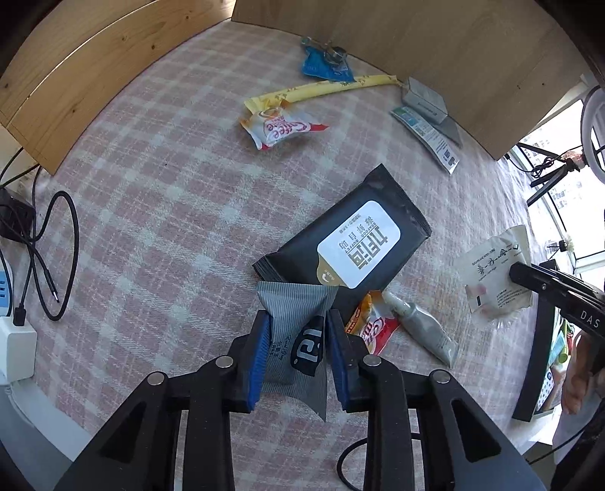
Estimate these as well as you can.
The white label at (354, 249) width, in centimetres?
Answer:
3.7cm
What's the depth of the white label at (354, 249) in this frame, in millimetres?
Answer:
154mm
